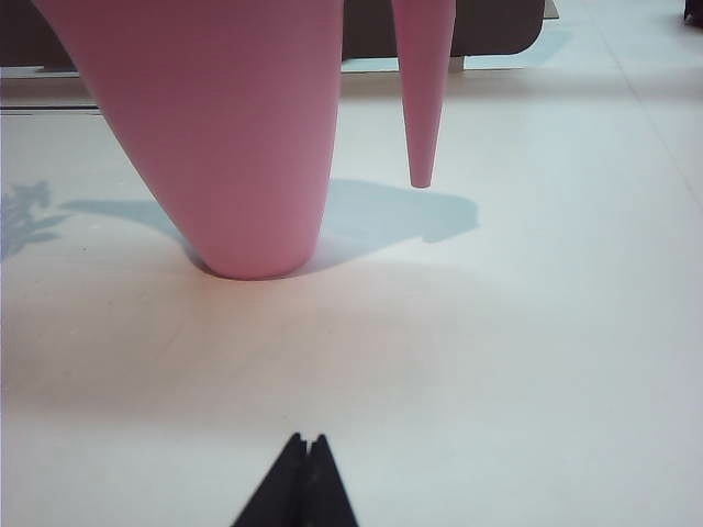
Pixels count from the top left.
Looking at this photo, what's the depth of pixel (279, 98)?
[A] 24.5 cm [B] 12.5 cm
A

How far off is pixel (341, 157) from whoever took this picture?
[A] 4.7 cm [B] 10.2 cm [C] 22.3 cm [D] 48.8 cm
D

Which is at less depth: pixel (111, 100) or pixel (629, 190)?
[A] pixel (629, 190) [B] pixel (111, 100)
B

Between pixel (629, 190) and pixel (111, 100), how far is it?
[A] 11.5 cm [B] 36.7 cm [C] 24.9 cm [D] 16.9 cm
B

Find the depth of pixel (395, 239).
[A] 21.0 cm [B] 36.8 cm
B

Estimate how far pixel (157, 222) lies from pixel (341, 157) in the physical scene.
[A] 27.0 cm [B] 18.0 cm
B

